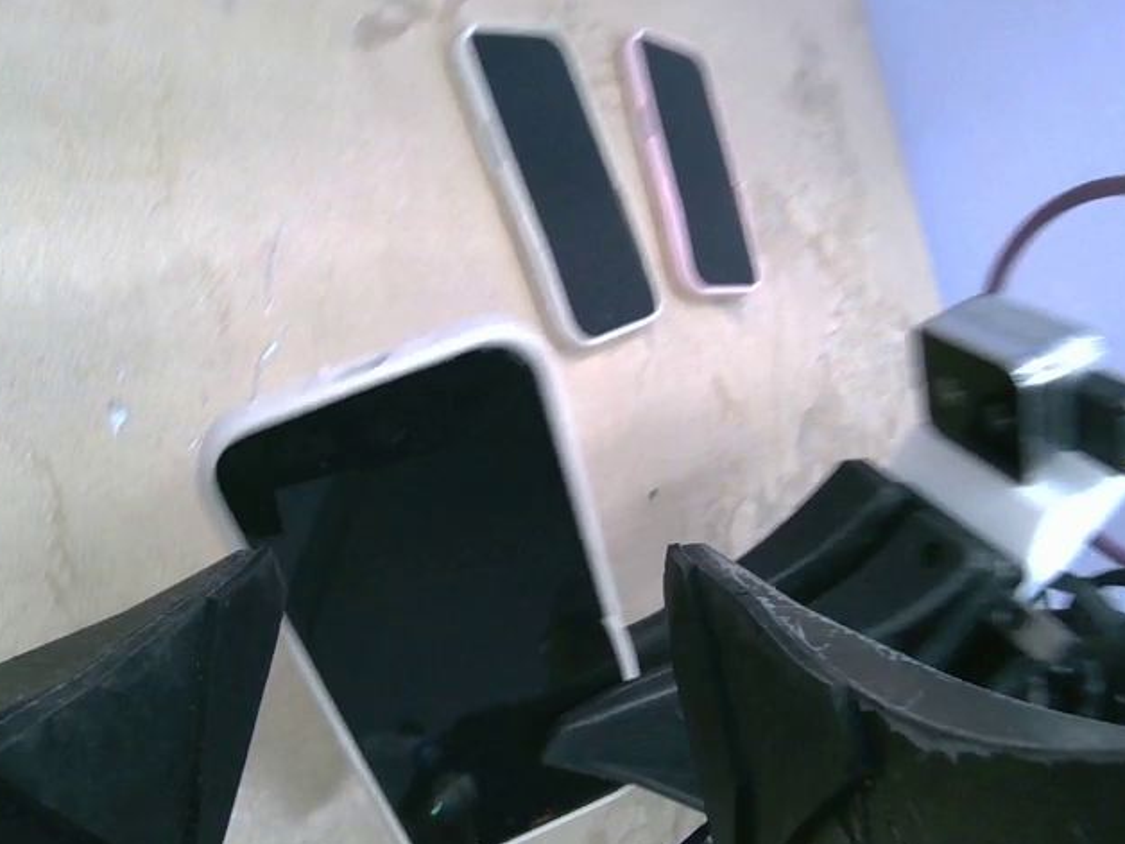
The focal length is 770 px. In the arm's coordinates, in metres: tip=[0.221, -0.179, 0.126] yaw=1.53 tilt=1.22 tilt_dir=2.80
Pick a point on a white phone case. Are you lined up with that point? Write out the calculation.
White phone case: at (353, 378)
Where the gripper would land if lowered straight down: (397, 573)
Gap right in the image ≈ -0.022 m
Gap up in the image ≈ 0.034 m
Image right, in the arm's axes = (cos(yaw), sin(yaw)) = (cos(1.53), sin(1.53)) = (0.041, 0.999)
Image up, in the arm's axes = (-sin(yaw), cos(yaw)) = (-0.999, 0.041)
Move = gap right × image right + gap up × image up = -0.022 × (0.041, 0.999) + 0.034 × (-0.999, 0.041) = (-0.035, -0.021) m
New position = tip + move = (0.221, -0.179) + (-0.035, -0.021) = (0.186, -0.200) m
Length of the move = √((-0.035)² + (-0.021)²) = 0.041 m
Lined up (within 0.02 m)? 0.041 ≥ 0.02, so no
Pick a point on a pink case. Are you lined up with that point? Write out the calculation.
Pink case: at (644, 103)
Where the gripper would land if lowered straight down: (397, 573)
Gap right in the image ≈ 0.188 m
Gap up in the image ≈ 0.269 m
Image right, in the arm's axes = (cos(yaw), sin(yaw)) = (cos(1.53), sin(1.53)) = (0.041, 0.999)
Image up, in the arm's axes = (-sin(yaw), cos(yaw)) = (-0.999, 0.041)
Move = gap right × image right + gap up × image up = 0.188 × (0.041, 0.999) + 0.269 × (-0.999, 0.041) = (-0.261, 0.199) m
New position = tip + move = (0.221, -0.179) + (-0.261, 0.199) = (-0.040, 0.020) m
Length of the move = √((-0.261)² + 0.199²) = 0.328 m
Lined up (within 0.02 m)? 0.328 ≥ 0.02, so no
